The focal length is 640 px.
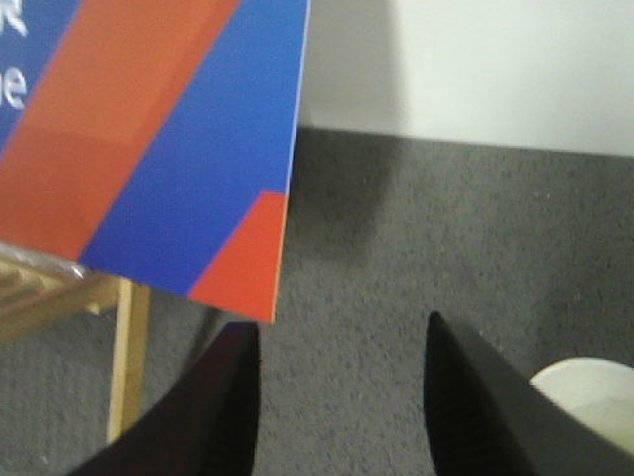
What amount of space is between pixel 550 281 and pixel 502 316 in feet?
0.149

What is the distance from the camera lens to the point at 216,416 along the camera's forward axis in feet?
0.278

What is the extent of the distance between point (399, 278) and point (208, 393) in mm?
435

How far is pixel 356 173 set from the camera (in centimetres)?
59.0

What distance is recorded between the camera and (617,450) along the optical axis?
76 millimetres

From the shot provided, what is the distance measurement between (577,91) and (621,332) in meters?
0.177

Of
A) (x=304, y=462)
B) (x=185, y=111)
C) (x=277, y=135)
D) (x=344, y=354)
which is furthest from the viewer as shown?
(x=344, y=354)

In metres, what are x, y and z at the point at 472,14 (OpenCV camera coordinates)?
(0.110, -0.158, 0.441)

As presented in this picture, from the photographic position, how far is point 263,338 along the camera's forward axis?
1.723 feet

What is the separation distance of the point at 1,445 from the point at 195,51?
38.1 centimetres

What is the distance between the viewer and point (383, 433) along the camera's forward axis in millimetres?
456

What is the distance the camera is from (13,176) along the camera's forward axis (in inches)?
17.25

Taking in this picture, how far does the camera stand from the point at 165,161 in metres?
0.377

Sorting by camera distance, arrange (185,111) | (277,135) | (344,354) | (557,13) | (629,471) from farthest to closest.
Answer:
(344,354) → (557,13) → (185,111) → (277,135) → (629,471)

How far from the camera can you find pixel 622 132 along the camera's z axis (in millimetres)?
484

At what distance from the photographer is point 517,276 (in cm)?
48.7

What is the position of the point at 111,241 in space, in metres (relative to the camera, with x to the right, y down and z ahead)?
(-0.128, 0.002, 0.407)

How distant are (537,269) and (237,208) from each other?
251mm

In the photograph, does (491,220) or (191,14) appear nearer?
(191,14)

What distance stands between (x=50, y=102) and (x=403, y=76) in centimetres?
26.9

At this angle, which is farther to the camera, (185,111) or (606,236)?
(606,236)

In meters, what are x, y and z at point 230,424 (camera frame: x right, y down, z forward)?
(-0.012, 0.026, 0.094)

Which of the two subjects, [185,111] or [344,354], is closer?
[185,111]
